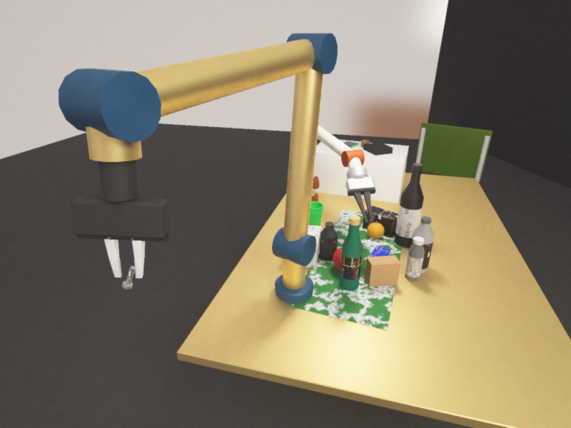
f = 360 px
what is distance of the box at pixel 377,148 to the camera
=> about 1.67 m
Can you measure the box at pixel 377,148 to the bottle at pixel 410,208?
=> about 0.51 m
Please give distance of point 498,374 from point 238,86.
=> about 0.84 m
